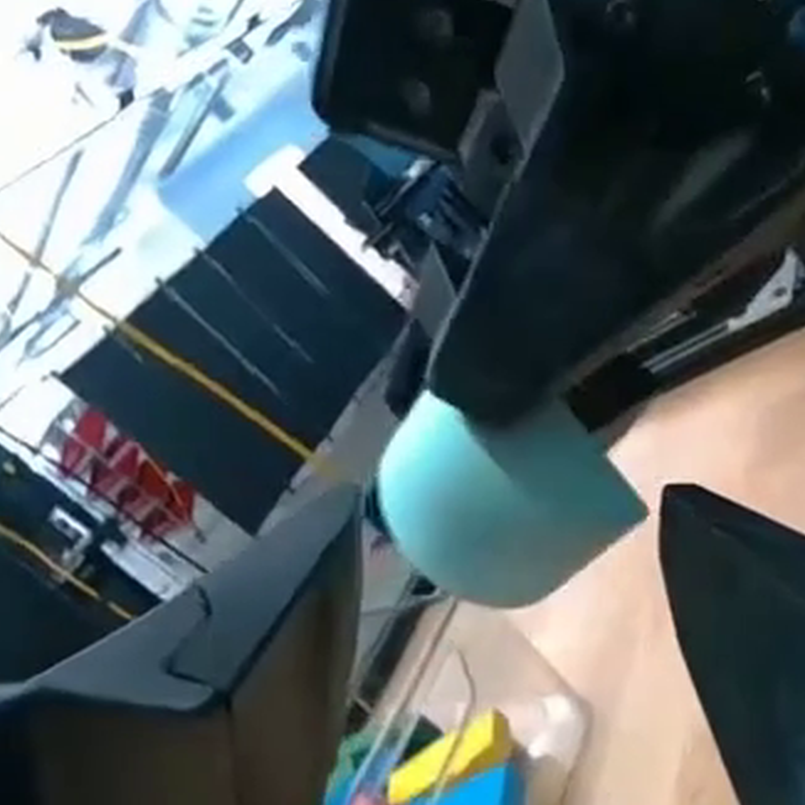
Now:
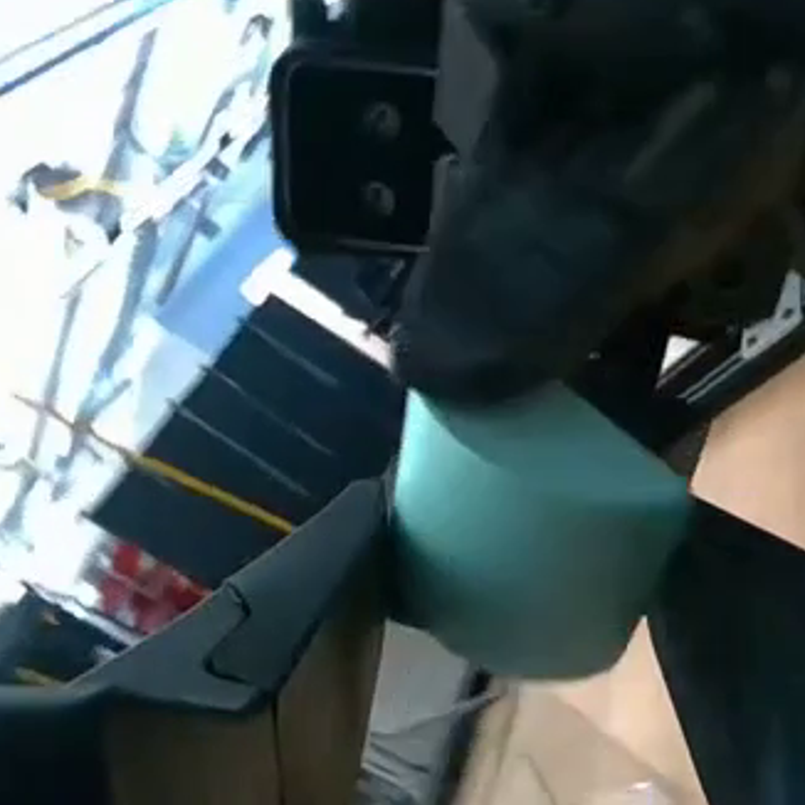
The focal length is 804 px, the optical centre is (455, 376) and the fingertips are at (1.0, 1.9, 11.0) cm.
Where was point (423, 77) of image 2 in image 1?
[488, 1]
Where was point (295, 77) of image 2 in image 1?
out of view
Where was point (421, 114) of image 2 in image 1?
[477, 42]
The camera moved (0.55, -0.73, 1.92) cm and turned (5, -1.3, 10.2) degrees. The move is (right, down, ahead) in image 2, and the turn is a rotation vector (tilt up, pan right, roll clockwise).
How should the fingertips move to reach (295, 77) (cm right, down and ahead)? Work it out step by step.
Match in image 1: out of view, so can't triangulate
Depth ≈ 17.5 cm
Right of the camera = (x - centre x) × depth / focal length = (295 - 455) × 17.5 / 804 = -3.5 cm
Down from the camera = (y - centre y) × depth / focal length = (77 - 376) × 17.5 / 804 = -6.5 cm
From the fingertips = (right, down, depth) - fingertips = (-3.5, -6.5, 17.5) - (1.0, 1.9, 11.0) = (-4.5, -8.4, 6.5) cm
Between the fingers? no
